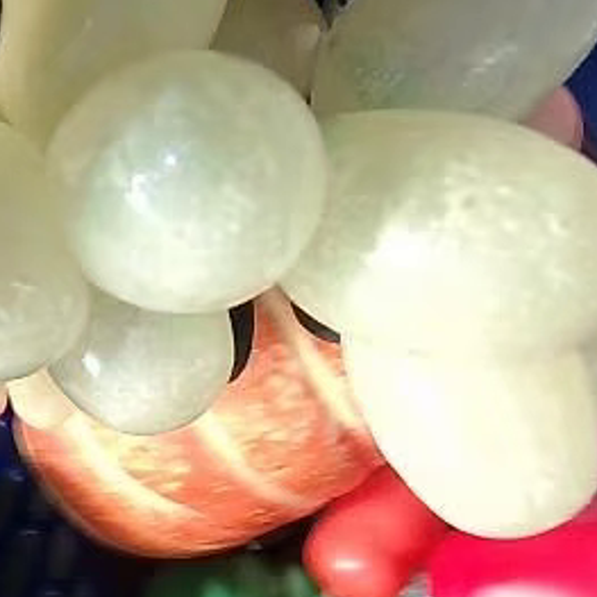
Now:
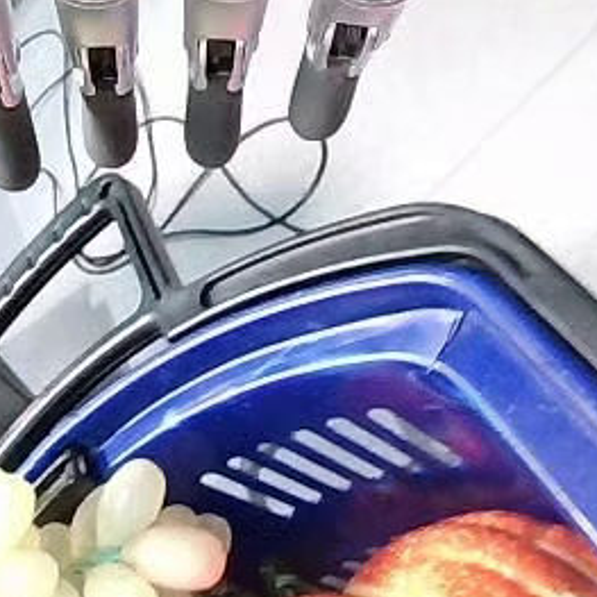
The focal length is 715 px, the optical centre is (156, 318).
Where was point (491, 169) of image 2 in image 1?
out of view
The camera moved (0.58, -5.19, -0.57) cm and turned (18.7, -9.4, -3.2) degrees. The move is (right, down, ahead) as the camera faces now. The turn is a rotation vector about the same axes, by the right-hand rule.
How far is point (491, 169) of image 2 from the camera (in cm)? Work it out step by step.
In image 1: out of view, so can't triangulate
Estimated depth ~ 66.5 cm
